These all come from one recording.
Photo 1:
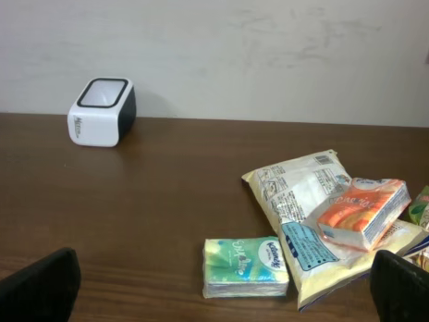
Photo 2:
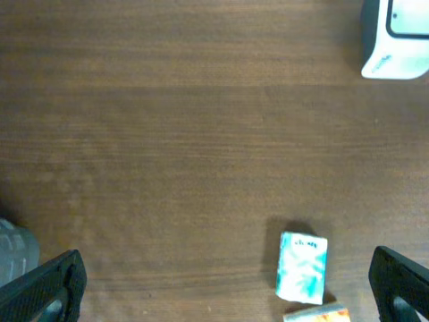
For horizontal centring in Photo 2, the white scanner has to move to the left.
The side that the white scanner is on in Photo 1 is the left.
